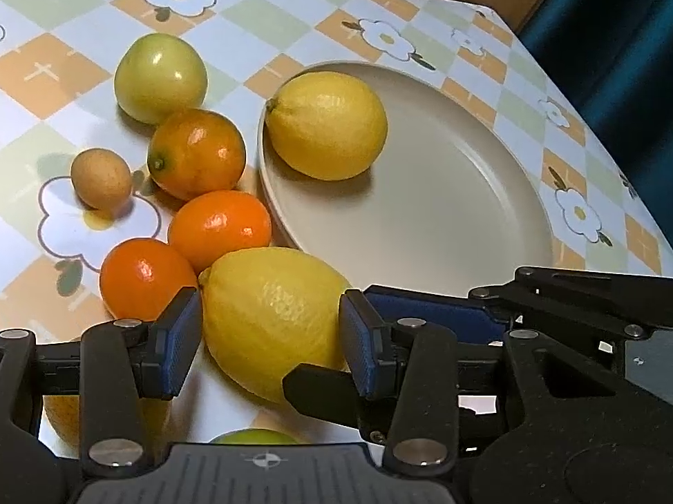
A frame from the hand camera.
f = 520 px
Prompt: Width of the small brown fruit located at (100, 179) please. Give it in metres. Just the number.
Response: 0.03

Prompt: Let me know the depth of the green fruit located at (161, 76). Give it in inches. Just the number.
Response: 9

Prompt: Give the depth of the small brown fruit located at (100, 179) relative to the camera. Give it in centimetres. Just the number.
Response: 21

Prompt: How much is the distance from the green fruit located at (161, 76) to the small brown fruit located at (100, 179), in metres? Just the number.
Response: 0.06

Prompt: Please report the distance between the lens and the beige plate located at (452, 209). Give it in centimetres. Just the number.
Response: 30

